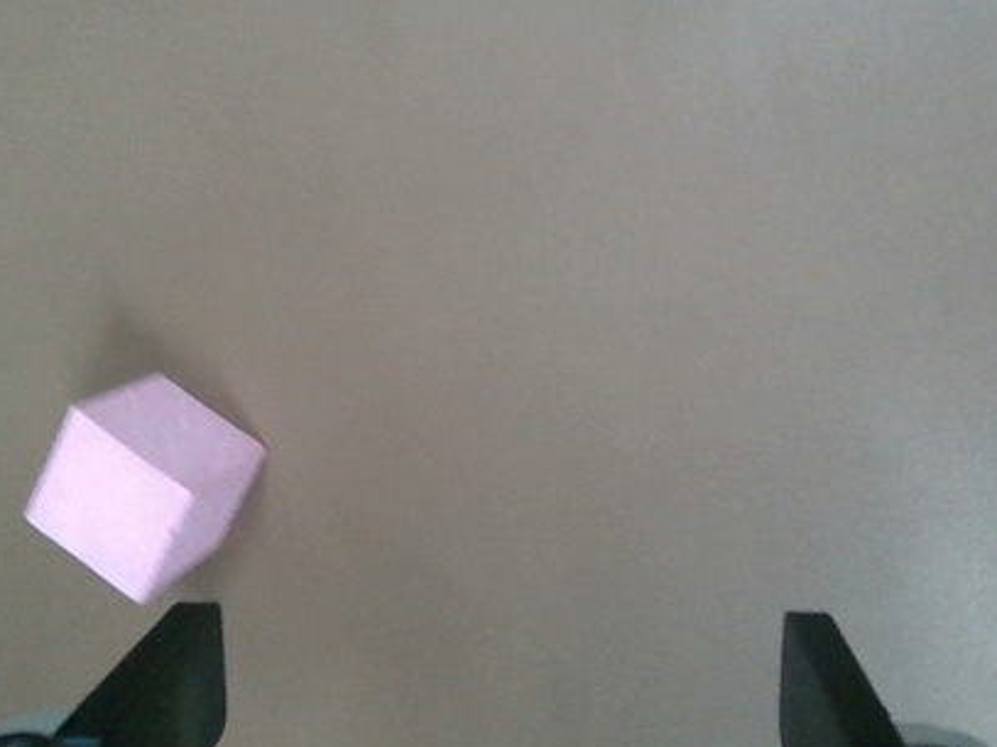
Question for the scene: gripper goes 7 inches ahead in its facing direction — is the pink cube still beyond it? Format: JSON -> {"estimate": true}
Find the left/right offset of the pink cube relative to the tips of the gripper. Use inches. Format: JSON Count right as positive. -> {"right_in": -6.3}
